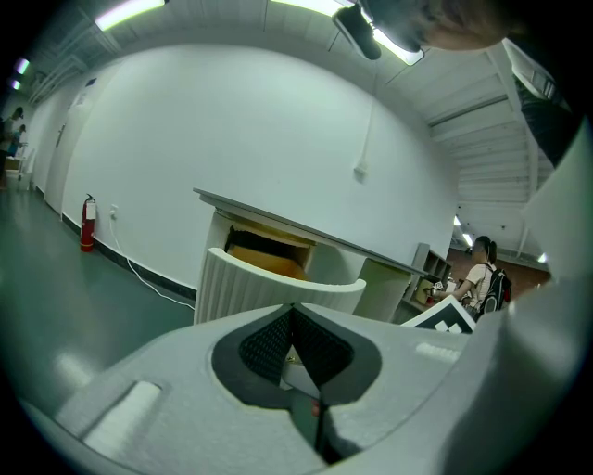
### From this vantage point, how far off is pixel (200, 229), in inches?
approximately 31.1 in

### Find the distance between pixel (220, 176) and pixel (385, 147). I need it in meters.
approximately 1.354 m

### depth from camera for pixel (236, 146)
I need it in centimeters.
approximately 76.8 cm

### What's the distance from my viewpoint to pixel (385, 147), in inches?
approximately 39.1 in

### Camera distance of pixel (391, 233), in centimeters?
approximately 110.8 cm

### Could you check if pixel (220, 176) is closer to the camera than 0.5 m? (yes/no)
no

